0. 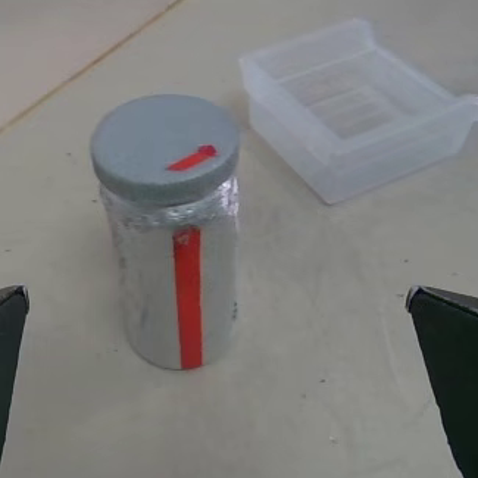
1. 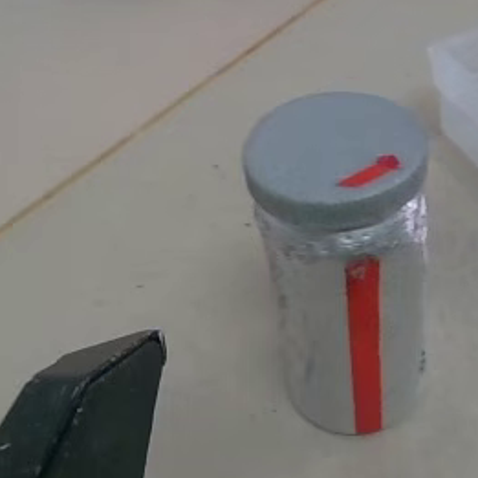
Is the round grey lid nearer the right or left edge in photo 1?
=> Right
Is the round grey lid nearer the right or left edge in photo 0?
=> Left
